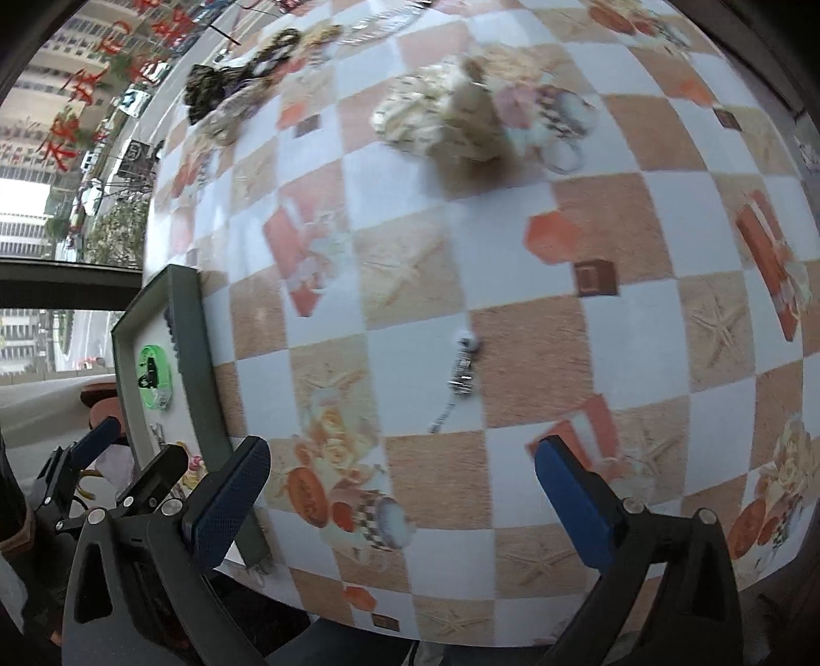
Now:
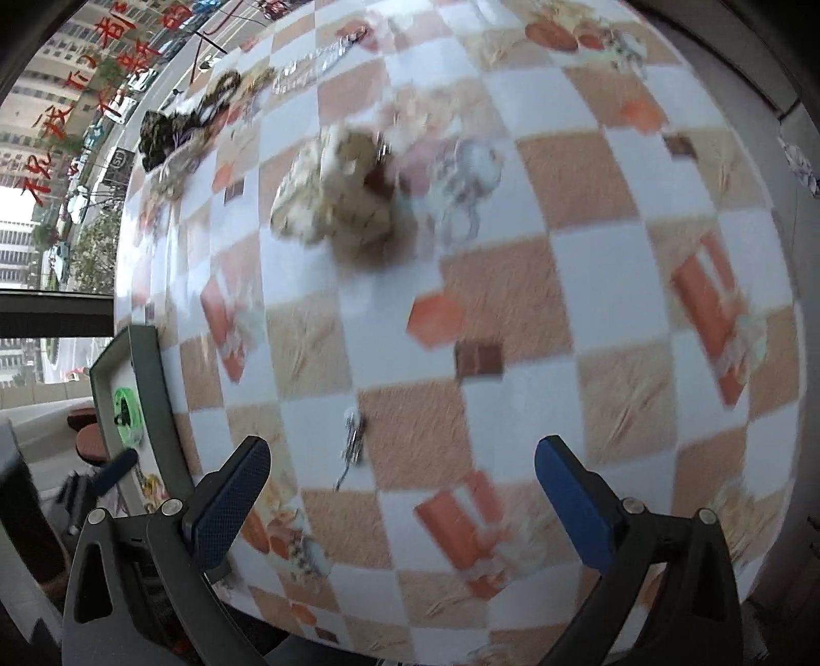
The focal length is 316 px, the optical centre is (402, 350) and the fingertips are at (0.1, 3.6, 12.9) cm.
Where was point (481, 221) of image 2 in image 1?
[584, 155]
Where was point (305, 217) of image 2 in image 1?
[428, 125]
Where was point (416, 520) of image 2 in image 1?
[527, 459]
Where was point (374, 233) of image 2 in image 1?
[491, 154]
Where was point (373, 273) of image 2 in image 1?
[483, 193]
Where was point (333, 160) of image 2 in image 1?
[461, 76]
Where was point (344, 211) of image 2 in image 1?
[470, 125]
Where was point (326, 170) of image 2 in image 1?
[454, 83]
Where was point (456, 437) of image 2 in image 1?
[577, 358]
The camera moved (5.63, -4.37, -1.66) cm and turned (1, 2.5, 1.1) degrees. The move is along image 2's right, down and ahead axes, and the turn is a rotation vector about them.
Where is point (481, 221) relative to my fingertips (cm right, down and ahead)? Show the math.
In image 1: (584, 155)
Lens distortion: too large to triangulate
Estimated depth ≈ 16.3 cm
Right of the camera ≈ 4.5 cm
Down from the camera ≈ -7.2 cm
From the fingertips = (right, down, depth) - fingertips = (4.5, -7.2, 16.3) - (0.1, 3.6, 12.9) = (4.4, -10.8, 3.4) cm
Would the fingertips close on that exact spot? no
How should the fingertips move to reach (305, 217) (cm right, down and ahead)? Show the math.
In image 1: (428, 125)
Lens distortion: too large to triangulate
Estimated depth ≈ 14.8 cm
Right of the camera ≈ -5.0 cm
Down from the camera ≈ -6.8 cm
From the fingertips = (right, down, depth) - fingertips = (-5.0, -6.8, 14.8) - (0.1, 3.6, 12.9) = (-5.1, -10.4, 1.9) cm
Would the fingertips close on that exact spot? no
